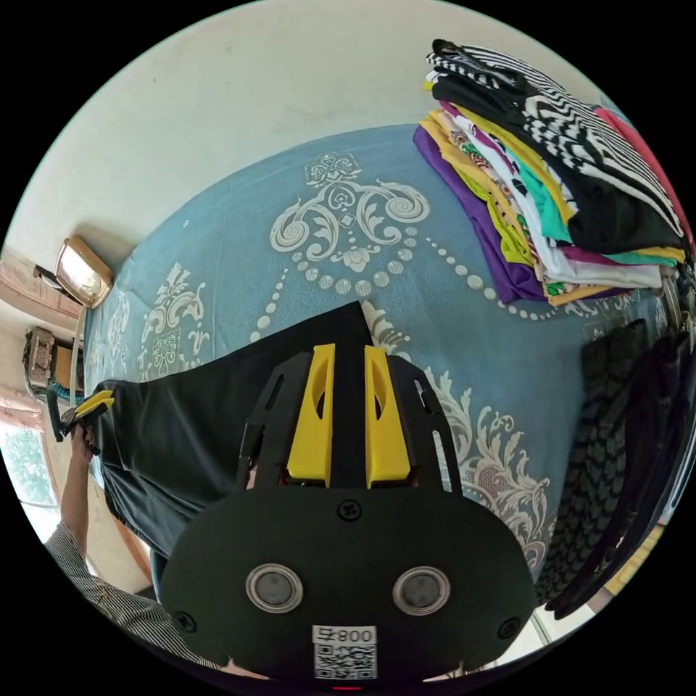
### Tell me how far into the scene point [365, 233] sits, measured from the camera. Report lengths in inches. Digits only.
8.7

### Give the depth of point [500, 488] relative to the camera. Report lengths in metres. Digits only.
0.141

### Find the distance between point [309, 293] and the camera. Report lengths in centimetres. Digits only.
21.9

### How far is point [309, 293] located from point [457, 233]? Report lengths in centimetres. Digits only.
19.1

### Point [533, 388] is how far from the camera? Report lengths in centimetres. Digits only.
15.3

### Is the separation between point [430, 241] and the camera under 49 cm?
Yes.

